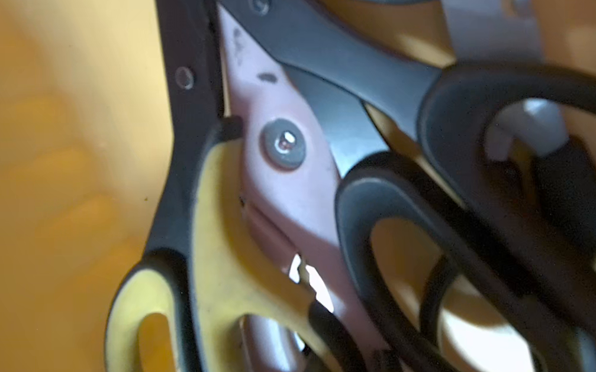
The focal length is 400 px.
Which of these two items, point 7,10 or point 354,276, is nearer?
point 354,276

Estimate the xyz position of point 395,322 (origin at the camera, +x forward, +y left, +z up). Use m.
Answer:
(0.091, -0.023, -0.029)

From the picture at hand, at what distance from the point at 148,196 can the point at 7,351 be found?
0.05 m

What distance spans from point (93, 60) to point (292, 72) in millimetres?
70

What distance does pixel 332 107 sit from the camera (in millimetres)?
82

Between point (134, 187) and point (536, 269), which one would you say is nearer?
point (536, 269)

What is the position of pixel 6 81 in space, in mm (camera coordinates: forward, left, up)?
(115, 76, 27)

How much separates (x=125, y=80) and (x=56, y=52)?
2.1 cm

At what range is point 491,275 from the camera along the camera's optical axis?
0.242ft

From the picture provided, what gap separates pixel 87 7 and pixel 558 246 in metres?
0.13

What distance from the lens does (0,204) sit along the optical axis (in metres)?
0.11

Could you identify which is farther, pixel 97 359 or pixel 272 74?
pixel 97 359

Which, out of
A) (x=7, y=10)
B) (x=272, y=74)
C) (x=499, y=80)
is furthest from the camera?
(x=7, y=10)

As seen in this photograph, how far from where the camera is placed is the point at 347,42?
7.4cm

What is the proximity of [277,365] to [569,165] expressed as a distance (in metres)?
0.08

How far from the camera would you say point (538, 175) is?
0.07 metres

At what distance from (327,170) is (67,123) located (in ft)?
0.27

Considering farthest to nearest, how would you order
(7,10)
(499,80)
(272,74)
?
(7,10), (272,74), (499,80)

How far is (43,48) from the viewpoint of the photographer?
120 millimetres

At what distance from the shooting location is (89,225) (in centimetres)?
12.7

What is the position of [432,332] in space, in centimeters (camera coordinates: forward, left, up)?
(9.5, -3.3, -3.2)

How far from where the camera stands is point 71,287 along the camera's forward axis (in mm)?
121

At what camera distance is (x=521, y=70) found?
0.07 metres
